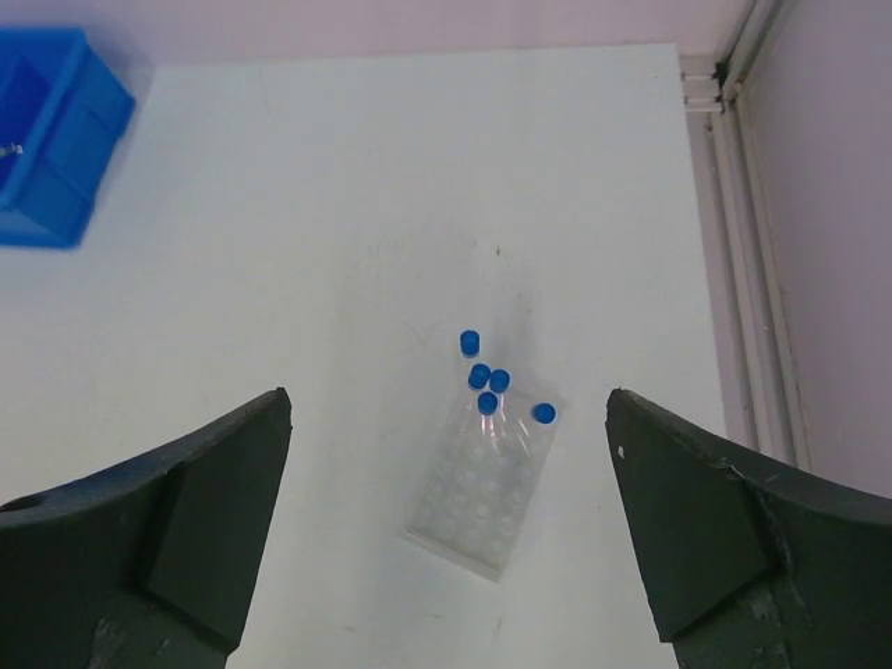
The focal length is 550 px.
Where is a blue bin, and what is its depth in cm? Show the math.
Location: (66, 110)
Opposite edges: (67, 29), (67, 247)
Apparent size = 247 − 29 = 218 px
True size ≈ 20.5 cm
Distance = focal length × true size / apparent size = 550 × 20.5 / 218 = 51.7 cm
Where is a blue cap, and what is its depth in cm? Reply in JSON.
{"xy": [488, 403], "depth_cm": 33.5}
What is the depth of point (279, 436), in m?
0.14
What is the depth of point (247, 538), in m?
0.12
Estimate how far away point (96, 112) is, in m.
0.52
